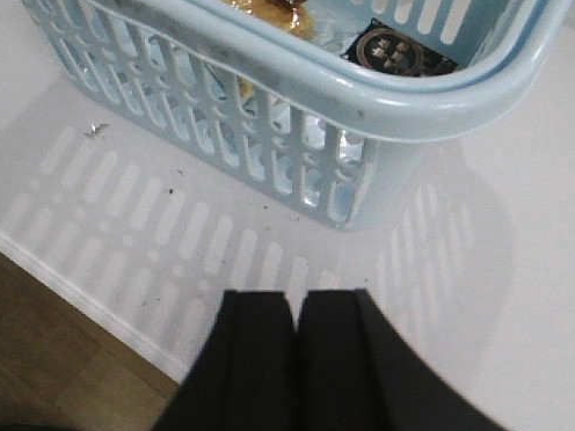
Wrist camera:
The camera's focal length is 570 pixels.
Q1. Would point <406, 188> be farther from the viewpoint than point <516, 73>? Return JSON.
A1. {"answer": true}

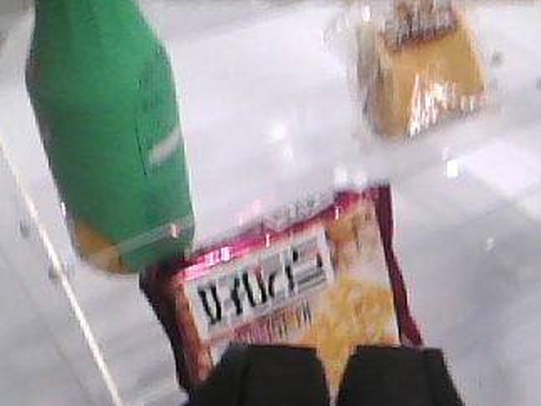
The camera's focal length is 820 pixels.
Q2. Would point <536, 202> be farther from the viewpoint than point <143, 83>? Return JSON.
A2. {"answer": true}

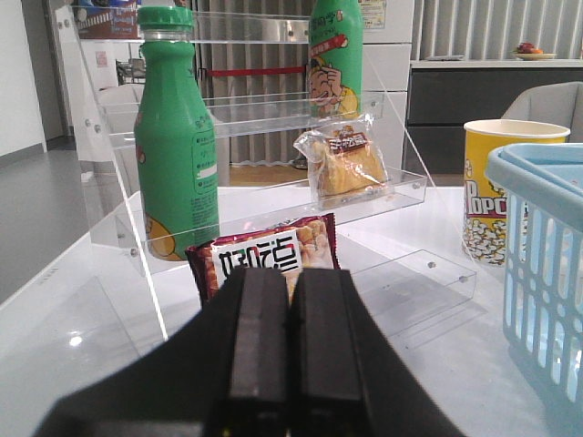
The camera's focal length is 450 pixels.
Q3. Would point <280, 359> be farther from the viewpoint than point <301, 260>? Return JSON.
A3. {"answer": false}

